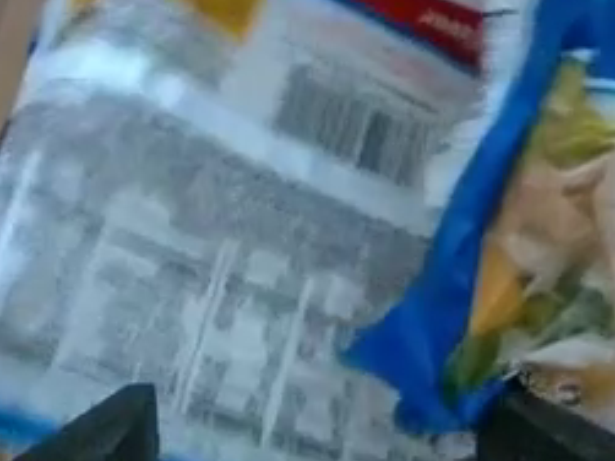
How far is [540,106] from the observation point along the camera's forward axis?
0.117m

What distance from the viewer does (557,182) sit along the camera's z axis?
114mm

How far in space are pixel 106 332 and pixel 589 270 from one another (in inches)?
2.83

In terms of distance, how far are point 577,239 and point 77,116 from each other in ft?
0.258

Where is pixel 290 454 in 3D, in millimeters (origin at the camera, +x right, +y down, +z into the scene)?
(-3, 37, 130)

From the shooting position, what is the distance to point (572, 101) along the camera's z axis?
0.116 metres

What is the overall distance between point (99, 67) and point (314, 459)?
7.5 cm

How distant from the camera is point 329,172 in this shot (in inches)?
5.78

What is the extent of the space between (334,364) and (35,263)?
5.3cm

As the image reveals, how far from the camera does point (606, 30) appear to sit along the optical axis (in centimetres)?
11.8

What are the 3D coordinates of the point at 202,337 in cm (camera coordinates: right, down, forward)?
(-1.8, 1.8, 12.9)

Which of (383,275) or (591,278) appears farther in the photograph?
(383,275)

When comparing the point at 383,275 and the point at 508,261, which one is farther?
the point at 383,275

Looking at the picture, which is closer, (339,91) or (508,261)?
(508,261)

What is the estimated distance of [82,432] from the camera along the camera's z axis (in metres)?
0.087

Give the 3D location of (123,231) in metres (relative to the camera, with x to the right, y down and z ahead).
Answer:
(-0.030, 0.000, 0.127)

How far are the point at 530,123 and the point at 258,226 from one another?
48 mm

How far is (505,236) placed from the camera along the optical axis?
0.113m

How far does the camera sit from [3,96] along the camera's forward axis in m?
0.161

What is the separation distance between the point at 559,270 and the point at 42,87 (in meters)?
0.086

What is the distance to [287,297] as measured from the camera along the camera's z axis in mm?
137
